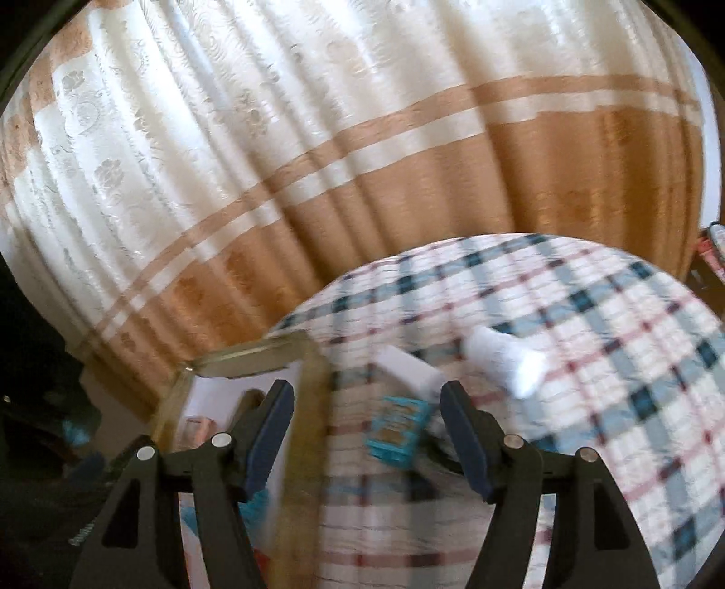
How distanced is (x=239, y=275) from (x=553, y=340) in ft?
1.536

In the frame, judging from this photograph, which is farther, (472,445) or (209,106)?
(209,106)

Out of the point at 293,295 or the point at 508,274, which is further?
the point at 293,295

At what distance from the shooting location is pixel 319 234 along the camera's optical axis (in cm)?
41.7

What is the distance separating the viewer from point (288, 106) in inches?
11.22

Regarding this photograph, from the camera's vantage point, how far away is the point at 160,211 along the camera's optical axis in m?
0.444

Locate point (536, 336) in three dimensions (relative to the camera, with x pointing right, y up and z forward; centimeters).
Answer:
(13.8, -2.0, 19.4)

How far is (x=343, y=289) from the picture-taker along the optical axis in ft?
1.160

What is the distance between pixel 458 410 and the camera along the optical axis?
0.091m

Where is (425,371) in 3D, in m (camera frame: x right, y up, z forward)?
(0.039, -0.039, 0.177)

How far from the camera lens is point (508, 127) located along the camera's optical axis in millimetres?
283

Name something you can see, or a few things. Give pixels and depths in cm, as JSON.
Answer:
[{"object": "plaid cloth", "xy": [589, 363], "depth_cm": 15.2}]

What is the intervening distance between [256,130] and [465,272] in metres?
0.340

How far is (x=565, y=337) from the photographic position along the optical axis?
7.01 inches

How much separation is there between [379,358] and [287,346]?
0.110 meters

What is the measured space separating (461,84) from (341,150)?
0.179 m

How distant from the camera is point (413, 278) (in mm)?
312

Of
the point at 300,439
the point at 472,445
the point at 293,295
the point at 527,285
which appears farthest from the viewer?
the point at 293,295
